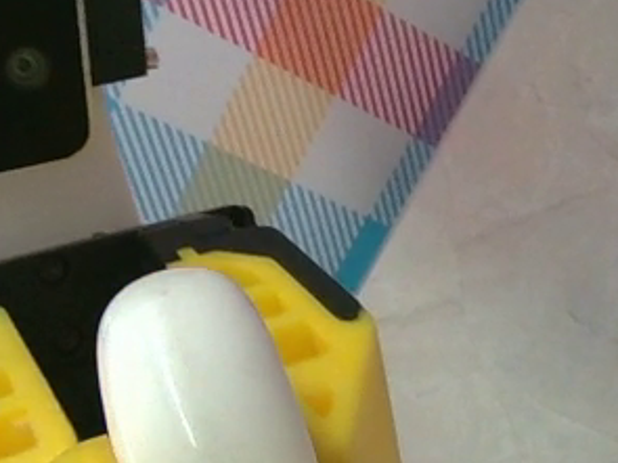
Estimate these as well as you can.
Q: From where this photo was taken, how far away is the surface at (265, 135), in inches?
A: About 29.0 inches
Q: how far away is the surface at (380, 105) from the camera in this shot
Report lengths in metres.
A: About 0.760 metres
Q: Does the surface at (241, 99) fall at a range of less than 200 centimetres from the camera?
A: Yes
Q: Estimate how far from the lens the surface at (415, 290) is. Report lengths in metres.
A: About 0.651 metres
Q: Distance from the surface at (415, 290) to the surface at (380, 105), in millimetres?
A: About 195 millimetres
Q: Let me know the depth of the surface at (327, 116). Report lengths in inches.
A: About 29.5 inches
